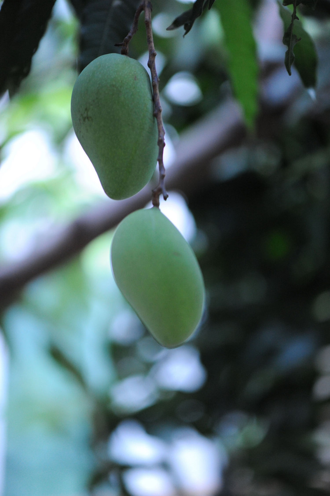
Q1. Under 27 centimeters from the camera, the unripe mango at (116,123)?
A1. no

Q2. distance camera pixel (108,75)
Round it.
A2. approx. 54 centimeters

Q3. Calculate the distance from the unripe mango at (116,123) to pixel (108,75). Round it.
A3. approx. 3 centimeters

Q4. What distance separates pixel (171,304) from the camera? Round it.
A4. approx. 55 centimeters

